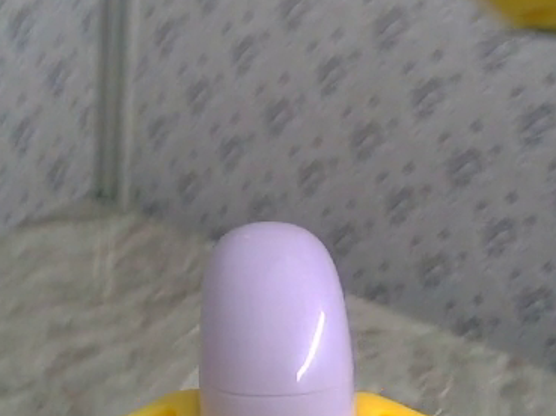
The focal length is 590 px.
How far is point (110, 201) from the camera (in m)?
0.896
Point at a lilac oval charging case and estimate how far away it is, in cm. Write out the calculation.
Location: (276, 338)
Opposite edges: (201, 394), (353, 394)
Apparent span = 353 - 201 = 152 px
True span ≈ 1.9 cm
Distance from the camera = focal length * true span / apparent span = 590 * 1.9 / 152 = 7.4 cm
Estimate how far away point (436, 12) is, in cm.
63.7
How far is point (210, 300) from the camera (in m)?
0.078
